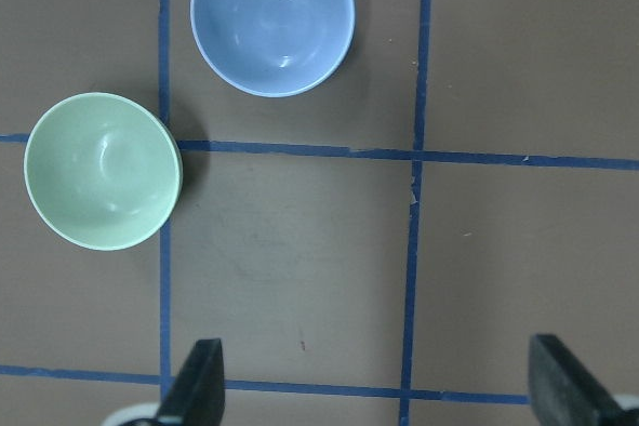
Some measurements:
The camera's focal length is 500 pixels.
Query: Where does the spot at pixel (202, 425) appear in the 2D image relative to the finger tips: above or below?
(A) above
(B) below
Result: B
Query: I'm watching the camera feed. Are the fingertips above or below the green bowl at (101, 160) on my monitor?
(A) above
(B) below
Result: B
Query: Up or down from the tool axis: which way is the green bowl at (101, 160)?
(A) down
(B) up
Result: B
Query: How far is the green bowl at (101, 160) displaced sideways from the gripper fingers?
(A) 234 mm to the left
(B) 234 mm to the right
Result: A
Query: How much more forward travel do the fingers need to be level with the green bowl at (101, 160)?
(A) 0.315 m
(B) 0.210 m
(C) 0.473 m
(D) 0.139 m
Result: A
